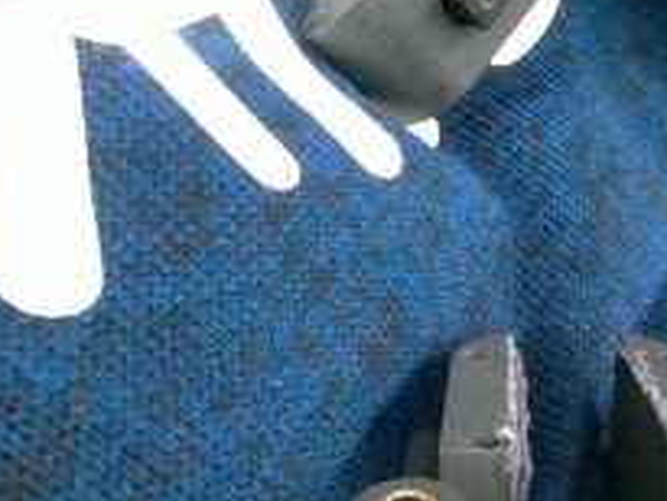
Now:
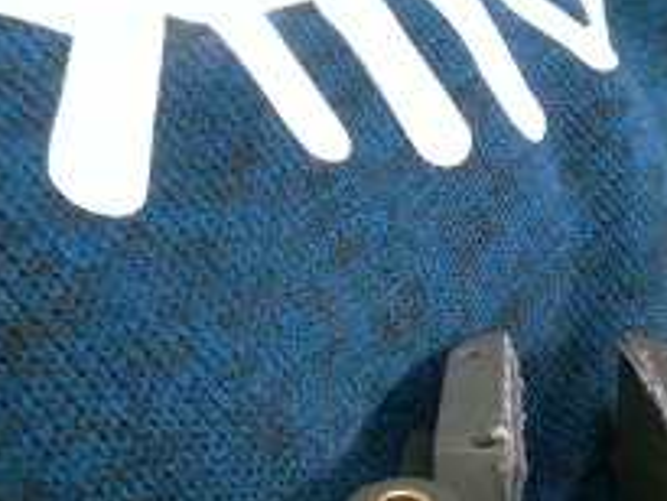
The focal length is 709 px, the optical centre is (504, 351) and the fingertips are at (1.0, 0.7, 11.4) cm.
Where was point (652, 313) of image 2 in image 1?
[490, 138]
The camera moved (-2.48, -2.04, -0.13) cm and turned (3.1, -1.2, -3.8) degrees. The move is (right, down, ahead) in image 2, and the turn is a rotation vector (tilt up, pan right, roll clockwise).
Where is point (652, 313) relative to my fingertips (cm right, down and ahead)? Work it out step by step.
Same point in image 1: (490, 138)
Lens distortion: small
With the camera's turn undone = (490, 138) rotated by (-3.1, 1.2, 3.8) degrees = (518, 179)
Shift in x = 518 - 652 = -134 px
Pixels from centre = 518 - 504 = 14 px
Depth = (focal length * move right - pixels from centre * move ahead) / shift = (709 * (-2.48) - 14 * (-0.13)) / (-134) = (-1758.32 - (-1.82)) / (-134) = -1756.5 / (-134) = 13.1 cm
Right of the camera = (x - centre x) * depth / focal length = (652 - 504) * 13.1 / 709 = 2.7 cm
Down from the camera = (y - centre y) * depth / focal length = (313 - 351) * 13.1 / 709 = -0.7 cm
Offset = (right, down, depth) - fingertips = (2.7, -0.7, 13.1) - (1.0, 0.7, 11.4) = (1.7, -1.4, 1.7) cm
Would closing now pinch that exact spot? no
